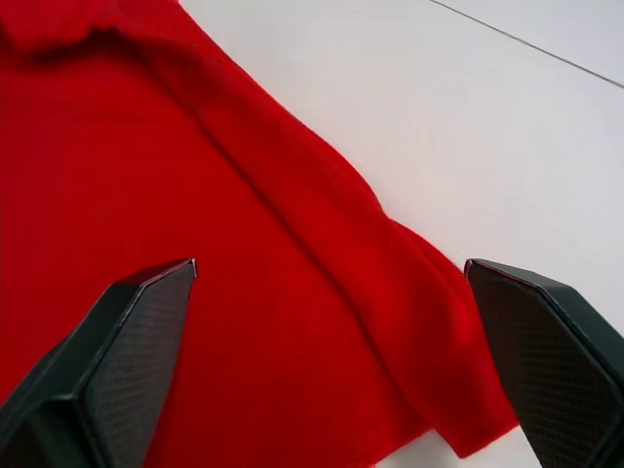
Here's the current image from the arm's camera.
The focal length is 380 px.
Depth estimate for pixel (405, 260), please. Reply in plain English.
It's roughly 4.7 in from the lens.
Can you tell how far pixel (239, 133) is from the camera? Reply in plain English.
6.6 in or so.
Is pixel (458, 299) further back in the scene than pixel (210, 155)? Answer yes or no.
no
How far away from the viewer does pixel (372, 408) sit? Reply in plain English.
Maybe 4.0 in.
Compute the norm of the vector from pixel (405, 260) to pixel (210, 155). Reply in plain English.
Estimated: 3.8 in.
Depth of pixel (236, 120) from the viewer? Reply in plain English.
The depth is 6.8 in.
